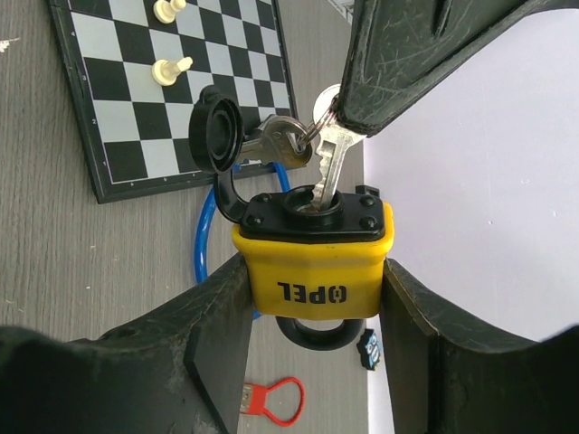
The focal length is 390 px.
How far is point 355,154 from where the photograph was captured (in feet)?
2.533

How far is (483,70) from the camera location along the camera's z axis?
692mm

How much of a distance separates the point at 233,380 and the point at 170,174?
1.054 feet

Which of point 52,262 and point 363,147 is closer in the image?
point 52,262

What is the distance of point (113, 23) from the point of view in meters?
0.362

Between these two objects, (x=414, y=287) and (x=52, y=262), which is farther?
(x=52, y=262)

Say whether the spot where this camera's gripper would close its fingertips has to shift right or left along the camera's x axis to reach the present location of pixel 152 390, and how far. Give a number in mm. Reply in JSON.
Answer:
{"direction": "left", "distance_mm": 30}

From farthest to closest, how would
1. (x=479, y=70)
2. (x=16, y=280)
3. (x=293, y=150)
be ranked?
(x=479, y=70), (x=16, y=280), (x=293, y=150)

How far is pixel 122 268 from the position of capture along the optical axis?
14.76 inches

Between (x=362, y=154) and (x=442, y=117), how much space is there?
17.2 centimetres

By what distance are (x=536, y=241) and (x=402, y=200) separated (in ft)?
0.829

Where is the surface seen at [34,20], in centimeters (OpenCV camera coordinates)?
(-20.3, -15.8, 33.1)

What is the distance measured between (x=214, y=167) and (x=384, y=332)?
0.233 ft

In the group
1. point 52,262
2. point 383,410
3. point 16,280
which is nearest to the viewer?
point 16,280

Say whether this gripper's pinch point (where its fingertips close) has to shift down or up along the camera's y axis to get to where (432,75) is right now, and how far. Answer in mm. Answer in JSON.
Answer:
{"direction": "up", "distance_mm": 59}

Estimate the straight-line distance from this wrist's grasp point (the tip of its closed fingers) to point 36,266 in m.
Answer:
0.269

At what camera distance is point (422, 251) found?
736mm

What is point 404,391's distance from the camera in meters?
0.091

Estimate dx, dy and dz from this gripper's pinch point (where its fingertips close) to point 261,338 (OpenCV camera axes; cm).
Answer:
(-4.6, 14.2, 36.8)

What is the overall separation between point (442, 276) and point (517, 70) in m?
0.393

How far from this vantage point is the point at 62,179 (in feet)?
1.114

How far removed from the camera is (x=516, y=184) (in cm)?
64.3

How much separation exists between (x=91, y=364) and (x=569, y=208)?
726 millimetres

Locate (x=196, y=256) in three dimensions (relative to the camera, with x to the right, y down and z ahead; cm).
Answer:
(-9.6, 4.2, 42.2)

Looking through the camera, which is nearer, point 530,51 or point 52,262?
point 52,262

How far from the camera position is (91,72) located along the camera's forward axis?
343 mm

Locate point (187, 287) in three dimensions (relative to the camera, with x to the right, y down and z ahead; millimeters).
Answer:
(-107, 75, 429)
